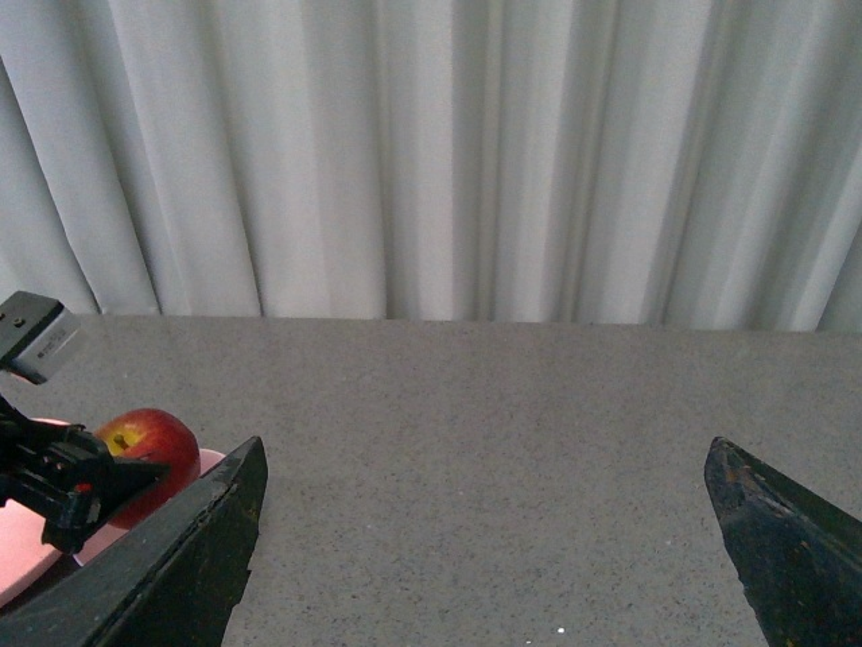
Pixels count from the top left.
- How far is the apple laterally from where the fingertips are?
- 8.2 inches to the left
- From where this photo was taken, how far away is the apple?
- around 14.6 inches
